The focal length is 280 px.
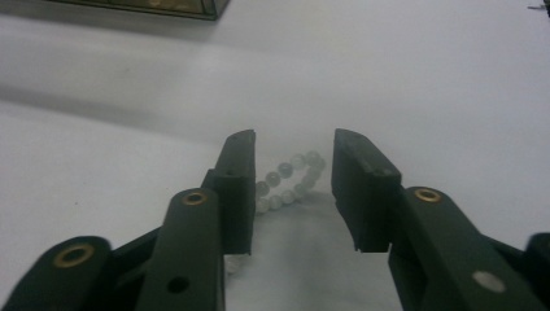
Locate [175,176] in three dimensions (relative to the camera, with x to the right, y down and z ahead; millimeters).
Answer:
(-47, 10, 133)

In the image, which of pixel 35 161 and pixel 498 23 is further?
pixel 498 23

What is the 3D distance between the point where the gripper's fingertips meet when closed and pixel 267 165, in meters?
0.025

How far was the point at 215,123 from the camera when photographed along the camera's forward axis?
0.484 feet

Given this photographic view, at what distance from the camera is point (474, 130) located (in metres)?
0.140

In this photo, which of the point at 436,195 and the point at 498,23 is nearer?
the point at 436,195

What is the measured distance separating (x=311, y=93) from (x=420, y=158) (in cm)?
6.4

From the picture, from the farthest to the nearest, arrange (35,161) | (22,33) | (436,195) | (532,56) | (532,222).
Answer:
(22,33) > (532,56) > (35,161) > (532,222) > (436,195)

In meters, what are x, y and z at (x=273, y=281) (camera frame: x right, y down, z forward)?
(-0.001, 0.049, 0.110)

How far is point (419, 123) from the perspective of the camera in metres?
0.143

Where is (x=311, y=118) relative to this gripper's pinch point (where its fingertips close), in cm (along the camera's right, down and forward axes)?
(1.1, -2.6, 3.5)

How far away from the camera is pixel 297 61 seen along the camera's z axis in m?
0.168

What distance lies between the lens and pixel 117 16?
7.70 inches

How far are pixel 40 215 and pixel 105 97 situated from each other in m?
0.069

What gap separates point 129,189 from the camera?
13.1cm

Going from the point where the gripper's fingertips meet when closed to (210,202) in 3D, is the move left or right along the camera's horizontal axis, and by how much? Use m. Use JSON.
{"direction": "left", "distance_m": 0.025}

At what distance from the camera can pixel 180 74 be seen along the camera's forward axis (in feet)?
0.545

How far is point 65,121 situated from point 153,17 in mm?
92

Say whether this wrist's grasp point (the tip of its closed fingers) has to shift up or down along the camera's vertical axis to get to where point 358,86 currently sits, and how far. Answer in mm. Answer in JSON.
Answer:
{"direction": "up", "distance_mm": 45}

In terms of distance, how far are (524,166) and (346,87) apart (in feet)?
0.299

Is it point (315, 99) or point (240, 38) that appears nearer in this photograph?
point (315, 99)

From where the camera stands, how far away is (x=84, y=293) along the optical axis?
0.154 ft

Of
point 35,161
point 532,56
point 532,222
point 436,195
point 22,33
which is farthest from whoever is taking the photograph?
point 22,33

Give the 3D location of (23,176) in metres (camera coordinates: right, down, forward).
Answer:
(-0.122, 0.011, 0.136)

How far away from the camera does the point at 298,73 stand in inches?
6.43

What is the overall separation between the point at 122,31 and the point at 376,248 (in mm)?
201

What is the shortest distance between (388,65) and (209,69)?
10.5 centimetres
